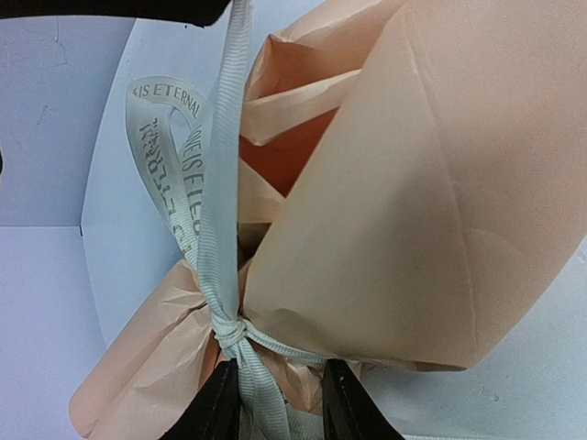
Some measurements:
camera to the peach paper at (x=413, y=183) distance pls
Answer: Approx. 2.6 in.
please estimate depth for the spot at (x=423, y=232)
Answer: Approx. 2.6 in.
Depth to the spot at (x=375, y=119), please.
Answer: Approx. 2.6 in.
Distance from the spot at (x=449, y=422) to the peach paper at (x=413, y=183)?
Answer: Approx. 3.5 in.
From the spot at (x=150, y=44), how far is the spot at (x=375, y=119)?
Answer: Approx. 13.1 in.
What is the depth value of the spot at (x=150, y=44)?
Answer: Approx. 11.6 in.
